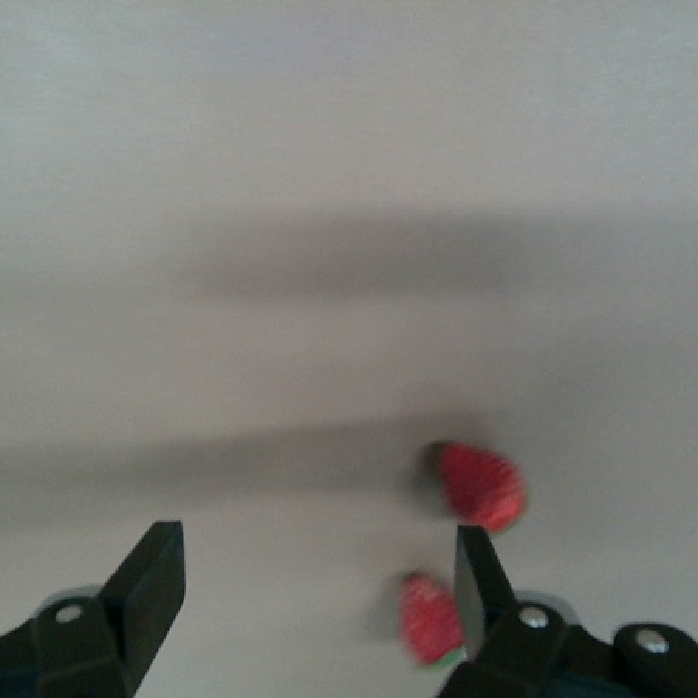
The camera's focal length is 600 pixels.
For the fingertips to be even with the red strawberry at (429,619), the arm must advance 3 in.
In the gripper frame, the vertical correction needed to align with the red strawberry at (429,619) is 3 in down.
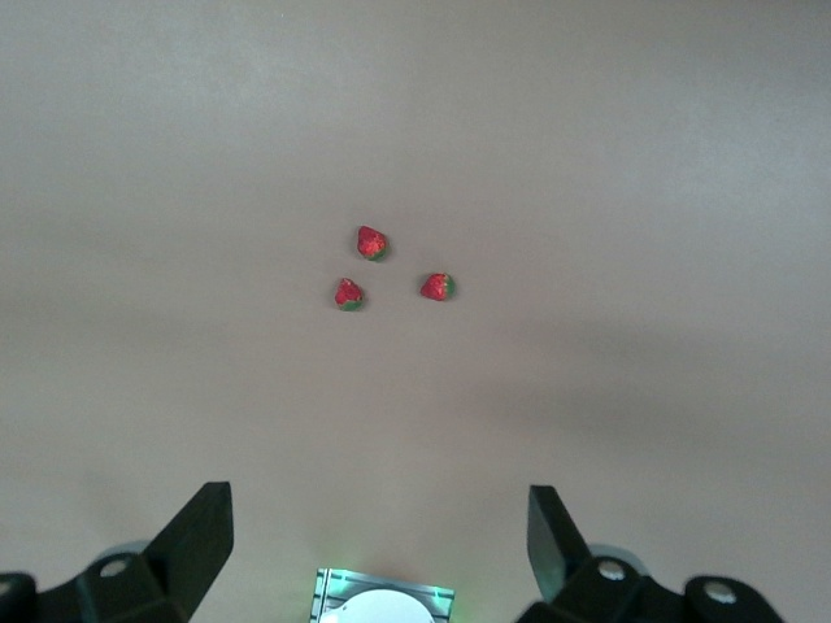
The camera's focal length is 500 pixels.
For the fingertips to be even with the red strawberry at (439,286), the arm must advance 17 in.
